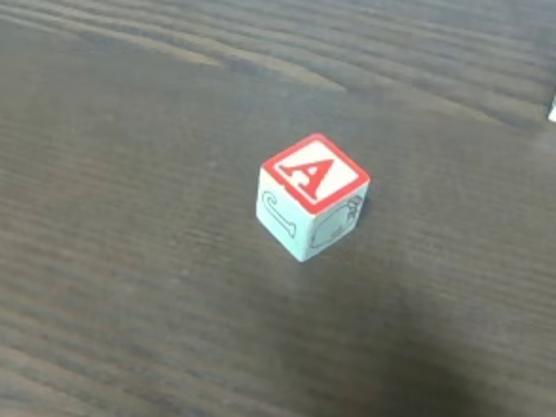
Q1. Is the block at pixel (314, 196) nearer than 10 inches to the camera or not?
A1. Yep

Q2. So how far away from us is the surface at (327, 36) in this picture in inches?
A2. Roughly 12.9 inches from the viewpoint.

Q3. Pick the farther one: the surface at (16, 199) or the surface at (21, 355).
A3. The farther one is the surface at (16, 199).

Q4. Work out how far the surface at (177, 326) is from the camera's viewpoint. Measure in inches.
A4. It's about 8.5 inches away.

Q5. What depth would a depth sensor at the camera report for the surface at (27, 133) in inches?
A5. The depth is 10.5 inches.

Q6. camera to the surface at (386, 253) distance pls
Measure in inches.
A6. Around 9.7 inches.

Q7. Could you estimate how far the surface at (388, 330) is from the camera in inches?
A7. I'd estimate 8.8 inches.

Q8. Measure how far the surface at (16, 199) and the block at pixel (314, 196) are from each other. Measure in inches.
A8. I get 4.8 inches.

